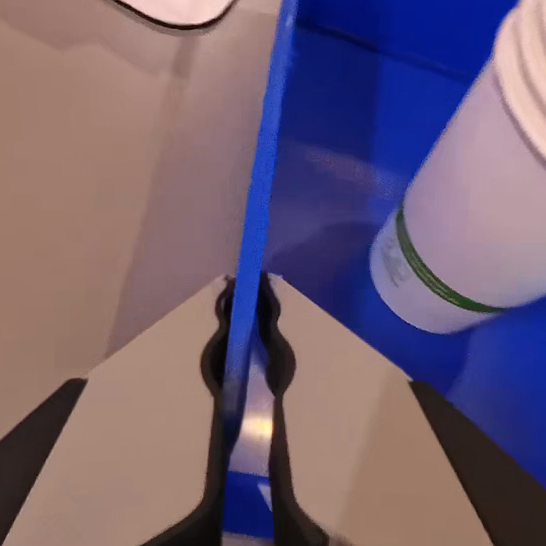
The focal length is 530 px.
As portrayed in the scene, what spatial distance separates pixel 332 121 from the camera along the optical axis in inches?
11.43

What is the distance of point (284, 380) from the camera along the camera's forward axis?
109 millimetres

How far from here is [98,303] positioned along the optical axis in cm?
20.9

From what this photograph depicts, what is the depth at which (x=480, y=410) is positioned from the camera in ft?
0.759

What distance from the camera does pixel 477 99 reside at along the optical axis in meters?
0.174

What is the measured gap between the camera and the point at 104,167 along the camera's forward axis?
241mm

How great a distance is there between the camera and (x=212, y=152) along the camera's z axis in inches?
10.31

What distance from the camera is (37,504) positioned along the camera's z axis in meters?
0.067
